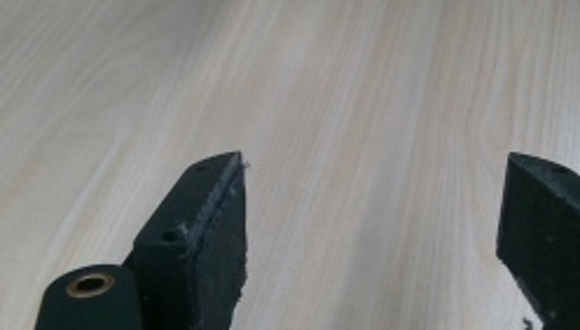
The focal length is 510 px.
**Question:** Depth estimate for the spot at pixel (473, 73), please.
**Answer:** 22.3 cm

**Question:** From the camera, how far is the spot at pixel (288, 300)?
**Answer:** 17.5 cm

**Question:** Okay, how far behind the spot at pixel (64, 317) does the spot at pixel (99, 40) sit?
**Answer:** 18.8 cm

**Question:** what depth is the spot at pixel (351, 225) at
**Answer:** 18.8 cm

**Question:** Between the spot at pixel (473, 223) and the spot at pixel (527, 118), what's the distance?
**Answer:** 5.8 cm

